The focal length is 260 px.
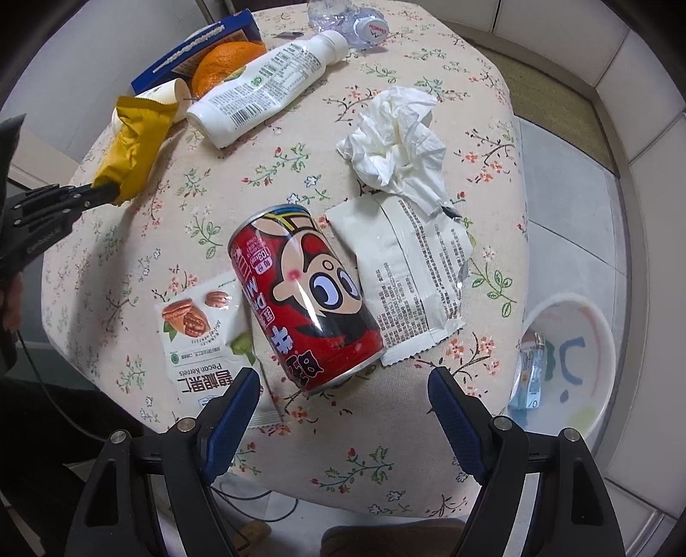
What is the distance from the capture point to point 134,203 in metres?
0.19

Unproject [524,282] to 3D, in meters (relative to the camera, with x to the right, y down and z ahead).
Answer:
(0.115, -0.012, 0.141)

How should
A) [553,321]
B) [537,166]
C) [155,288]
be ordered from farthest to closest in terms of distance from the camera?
[537,166], [553,321], [155,288]

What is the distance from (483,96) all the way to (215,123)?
8.98 inches

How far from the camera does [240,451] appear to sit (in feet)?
0.48

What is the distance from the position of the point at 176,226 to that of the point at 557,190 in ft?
2.12

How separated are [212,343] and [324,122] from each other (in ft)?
0.58

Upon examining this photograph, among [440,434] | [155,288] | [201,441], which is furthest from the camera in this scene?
[155,288]

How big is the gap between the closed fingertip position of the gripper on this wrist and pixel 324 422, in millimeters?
39

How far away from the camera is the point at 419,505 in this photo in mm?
128

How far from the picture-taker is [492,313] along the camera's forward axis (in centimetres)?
13.8

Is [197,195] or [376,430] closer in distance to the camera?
[376,430]

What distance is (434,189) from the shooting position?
13.1 cm

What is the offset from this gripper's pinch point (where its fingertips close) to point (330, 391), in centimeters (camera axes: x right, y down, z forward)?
(-0.9, 1.5, 1.6)

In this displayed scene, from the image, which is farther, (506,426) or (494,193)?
(494,193)

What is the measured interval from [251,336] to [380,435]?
97 mm

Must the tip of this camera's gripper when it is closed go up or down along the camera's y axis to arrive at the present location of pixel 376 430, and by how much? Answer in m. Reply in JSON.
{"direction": "down", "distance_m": 0.038}

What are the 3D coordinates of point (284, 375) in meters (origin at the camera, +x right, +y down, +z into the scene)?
(-0.035, 0.044, 0.150)

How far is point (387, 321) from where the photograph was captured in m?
0.14

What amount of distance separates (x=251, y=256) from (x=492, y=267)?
0.14 metres

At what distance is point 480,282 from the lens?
142 millimetres

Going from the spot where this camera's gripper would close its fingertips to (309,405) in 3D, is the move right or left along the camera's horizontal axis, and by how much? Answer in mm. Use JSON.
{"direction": "left", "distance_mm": 21}

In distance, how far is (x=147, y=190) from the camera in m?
0.19

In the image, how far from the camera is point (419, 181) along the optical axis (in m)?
0.13

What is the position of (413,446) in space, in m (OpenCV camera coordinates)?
(0.040, 0.085, 0.134)

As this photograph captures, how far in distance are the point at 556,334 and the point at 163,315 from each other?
445 millimetres

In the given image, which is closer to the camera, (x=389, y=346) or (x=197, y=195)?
(x=389, y=346)
